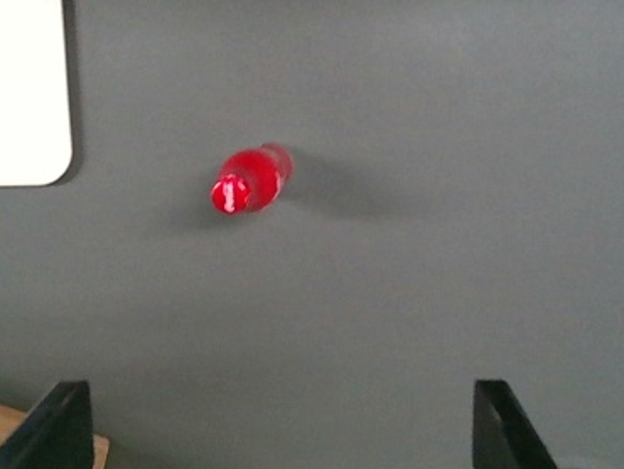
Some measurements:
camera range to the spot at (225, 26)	61.9cm
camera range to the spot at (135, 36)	62.5cm
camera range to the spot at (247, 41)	62.1cm
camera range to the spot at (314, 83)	62.5cm
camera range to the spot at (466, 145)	63.0cm
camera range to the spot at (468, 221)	64.5cm
